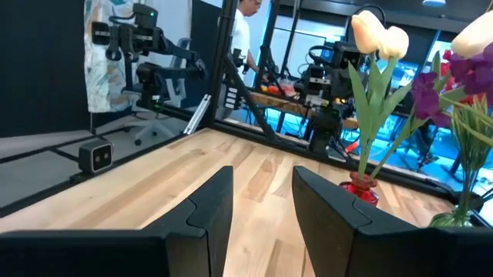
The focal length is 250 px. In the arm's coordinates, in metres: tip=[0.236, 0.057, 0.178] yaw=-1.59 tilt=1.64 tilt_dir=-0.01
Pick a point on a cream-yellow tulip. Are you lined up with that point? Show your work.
Cream-yellow tulip: at (473, 39)
Where the gripper would land if it went straight down: below the image
Error right in the image ≈ 0.188 m
Error up in the image ≈ 0.152 m
Image right, in the arm's axes = (cos(yaw), sin(yaw)) = (cos(-1.59), sin(-1.59)) = (-0.019, -1.000)
Image up, in the arm's axes = (-sin(yaw), cos(yaw)) = (1.000, -0.019)
Move = error right × image right + error up × image up = 0.188 × (-0.019, -1.000) + 0.152 × (1.000, -0.019) = (0.148, -0.191) m
Goal = tip + move = (0.236, 0.057) + (0.148, -0.191) = (0.384, -0.134) m
Distance to move = √(0.148² + (-0.191)²) = 0.242 m
Lined up (within 0.02 m)? 0.242 ≥ 0.02, so no
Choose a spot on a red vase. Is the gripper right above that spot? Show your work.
Red vase: at (358, 187)
Where the gripper would land if it went straight down: below the image
Error right in the image ≈ 0.154 m
Error up in the image ≈ 0.187 m
Image right, in the arm's axes = (cos(yaw), sin(yaw)) = (cos(-1.59), sin(-1.59)) = (-0.019, -1.000)
Image up, in the arm's axes = (-sin(yaw), cos(yaw)) = (1.000, -0.019)
Move = error right × image right + error up × image up = 0.154 × (-0.019, -1.000) + 0.187 × (1.000, -0.019) = (0.184, -0.158) m
Goal = tip + move = (0.236, 0.057) + (0.184, -0.158) = (0.420, -0.101) m
Distance to move = √(0.184² + (-0.158)²) = 0.243 m
Lined up (within 0.02 m)? 0.243 ≥ 0.02, so no
